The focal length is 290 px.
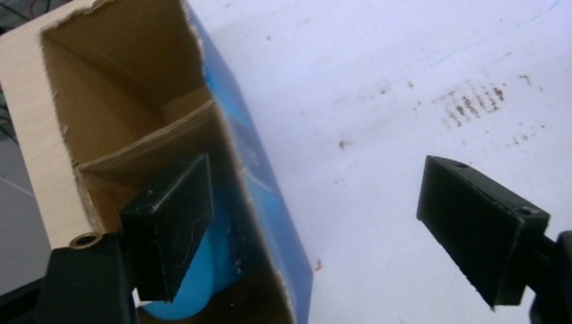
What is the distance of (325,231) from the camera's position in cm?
32.1

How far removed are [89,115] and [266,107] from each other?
180 millimetres

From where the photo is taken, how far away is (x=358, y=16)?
34.3 cm

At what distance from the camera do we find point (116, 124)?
240 millimetres

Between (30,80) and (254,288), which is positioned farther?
(30,80)

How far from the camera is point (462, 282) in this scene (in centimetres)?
30.3

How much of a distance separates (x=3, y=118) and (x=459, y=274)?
5.091ft

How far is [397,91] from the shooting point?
330 mm

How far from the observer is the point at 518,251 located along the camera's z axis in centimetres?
6.6

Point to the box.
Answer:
[270,203]

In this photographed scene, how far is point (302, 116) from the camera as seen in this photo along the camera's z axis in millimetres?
336

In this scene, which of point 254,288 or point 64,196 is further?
point 64,196

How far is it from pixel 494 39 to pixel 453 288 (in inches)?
10.87

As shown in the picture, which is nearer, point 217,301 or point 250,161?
point 250,161

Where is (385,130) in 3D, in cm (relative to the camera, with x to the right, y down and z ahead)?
(11.0, -3.6, 32.6)

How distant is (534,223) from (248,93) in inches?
12.33

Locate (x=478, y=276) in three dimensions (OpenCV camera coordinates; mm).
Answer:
(50, 30, 76)

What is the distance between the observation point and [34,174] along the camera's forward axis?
0.384m
